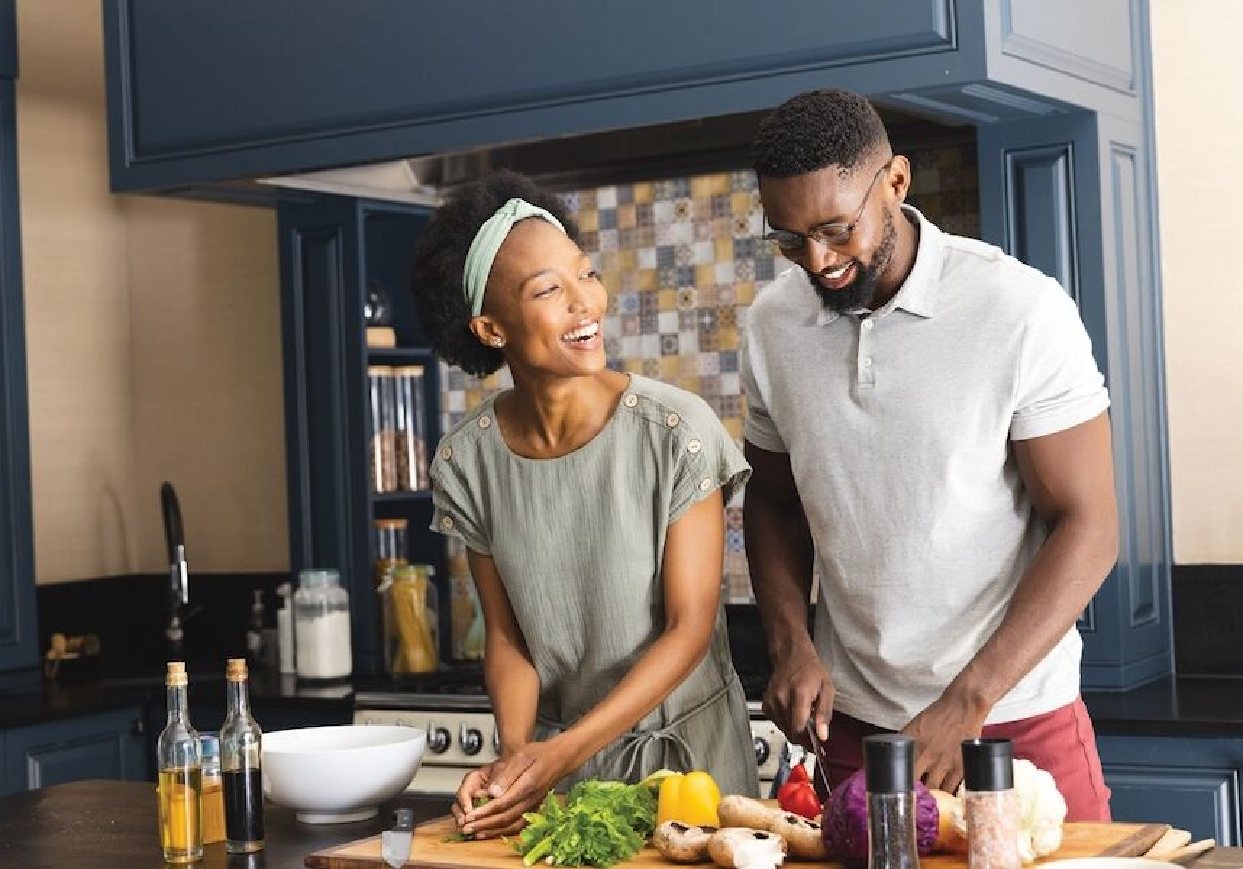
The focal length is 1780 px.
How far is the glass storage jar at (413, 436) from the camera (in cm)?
432.0
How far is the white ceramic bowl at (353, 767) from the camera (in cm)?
224.4
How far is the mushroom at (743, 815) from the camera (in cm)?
184.0
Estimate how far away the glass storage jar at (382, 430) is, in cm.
427.3
